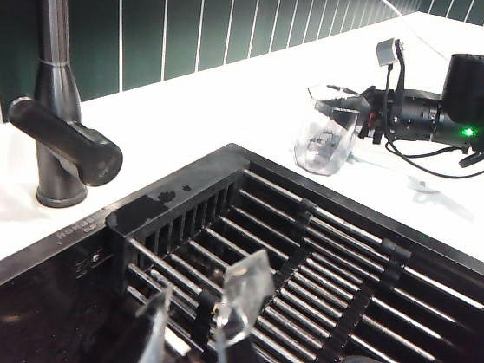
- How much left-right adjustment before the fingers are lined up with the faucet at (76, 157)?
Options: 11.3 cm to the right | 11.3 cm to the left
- 11.3 cm to the left
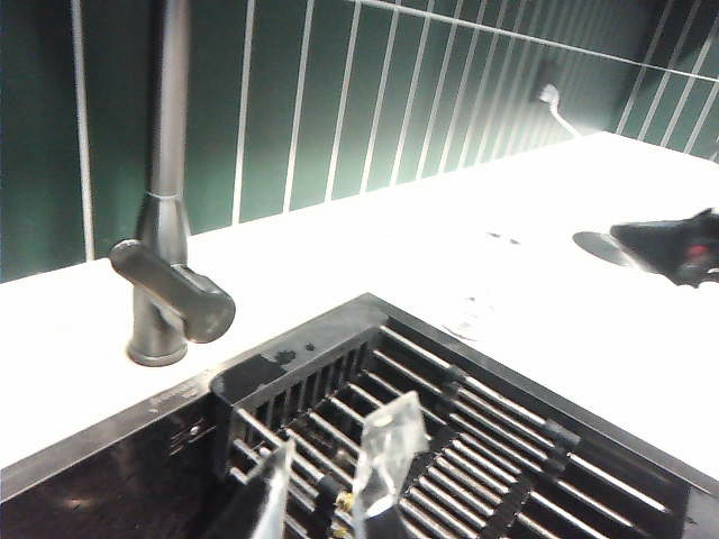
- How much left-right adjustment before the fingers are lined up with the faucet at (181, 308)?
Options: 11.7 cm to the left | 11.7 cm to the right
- 11.7 cm to the left
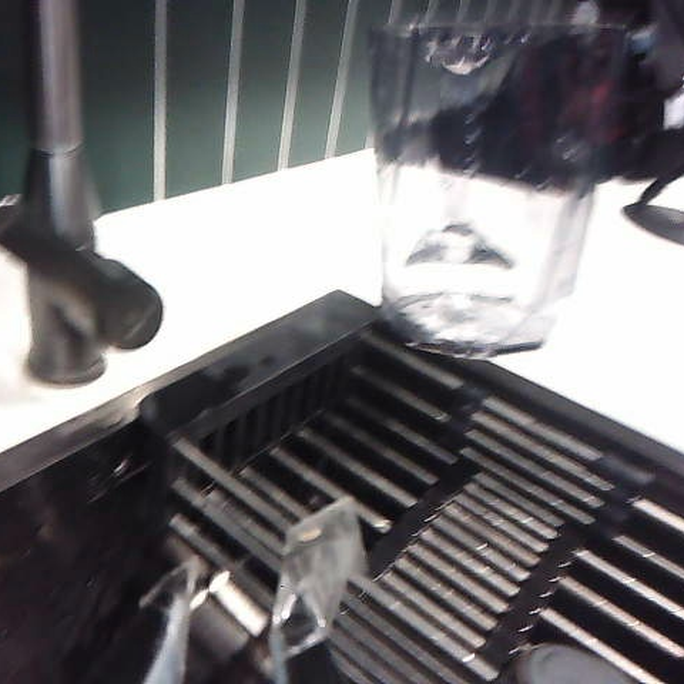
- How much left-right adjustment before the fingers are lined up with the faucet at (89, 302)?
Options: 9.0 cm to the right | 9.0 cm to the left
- 9.0 cm to the left
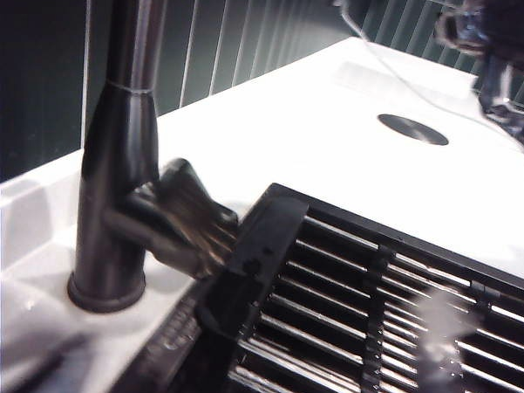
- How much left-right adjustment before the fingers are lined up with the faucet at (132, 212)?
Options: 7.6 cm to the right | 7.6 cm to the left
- 7.6 cm to the left
